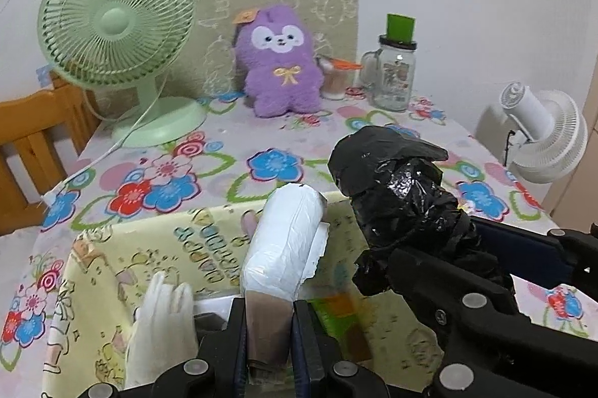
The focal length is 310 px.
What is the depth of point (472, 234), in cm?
10.0
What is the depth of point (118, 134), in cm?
47.5
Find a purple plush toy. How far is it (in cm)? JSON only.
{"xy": [275, 46], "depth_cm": 46.1}
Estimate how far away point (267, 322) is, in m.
0.11
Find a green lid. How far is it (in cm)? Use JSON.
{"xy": [398, 26], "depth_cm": 42.5}
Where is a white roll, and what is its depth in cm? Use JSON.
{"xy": [277, 256], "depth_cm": 12.4}
